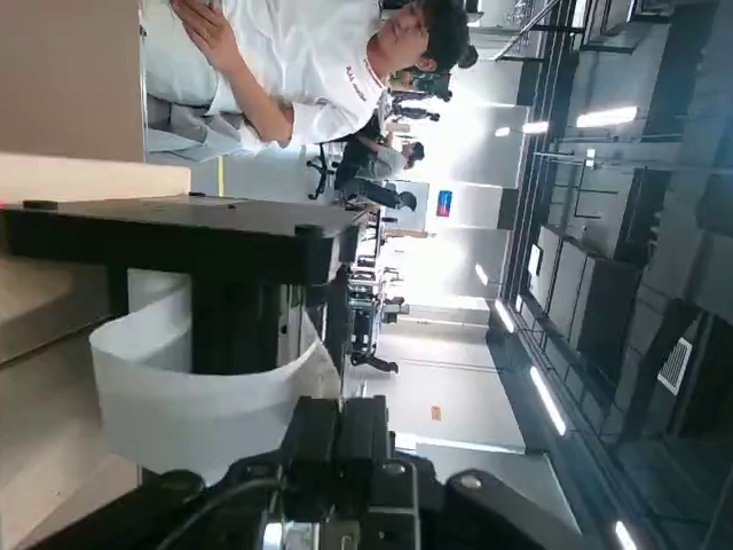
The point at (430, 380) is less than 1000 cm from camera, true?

Yes

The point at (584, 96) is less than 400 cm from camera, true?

No

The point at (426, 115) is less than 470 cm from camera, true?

No

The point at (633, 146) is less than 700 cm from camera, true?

Yes

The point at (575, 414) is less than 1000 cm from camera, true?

Yes

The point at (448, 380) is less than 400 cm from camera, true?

No

